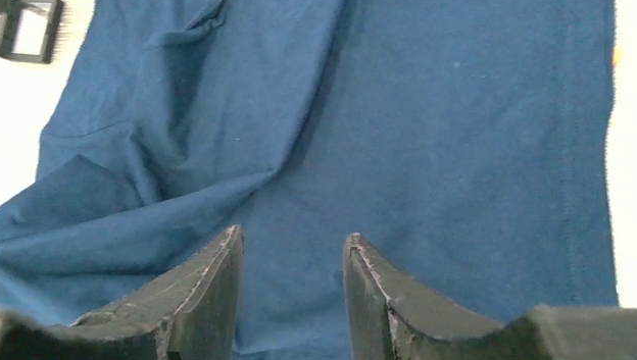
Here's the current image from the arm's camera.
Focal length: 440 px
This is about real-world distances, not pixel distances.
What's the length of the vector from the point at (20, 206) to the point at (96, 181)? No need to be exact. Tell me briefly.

approx 5 centimetres

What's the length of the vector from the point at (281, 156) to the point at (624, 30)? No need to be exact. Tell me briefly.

approx 22 centimetres

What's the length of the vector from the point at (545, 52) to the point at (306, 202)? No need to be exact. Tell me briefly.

approx 18 centimetres

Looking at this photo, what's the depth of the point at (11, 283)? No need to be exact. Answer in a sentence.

I'd say 28 centimetres.

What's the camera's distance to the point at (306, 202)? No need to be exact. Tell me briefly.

Roughly 32 centimetres.

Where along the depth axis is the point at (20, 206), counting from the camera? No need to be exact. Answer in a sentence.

The camera is 29 centimetres from the point at (20, 206).

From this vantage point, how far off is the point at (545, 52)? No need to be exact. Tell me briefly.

Approximately 28 centimetres.

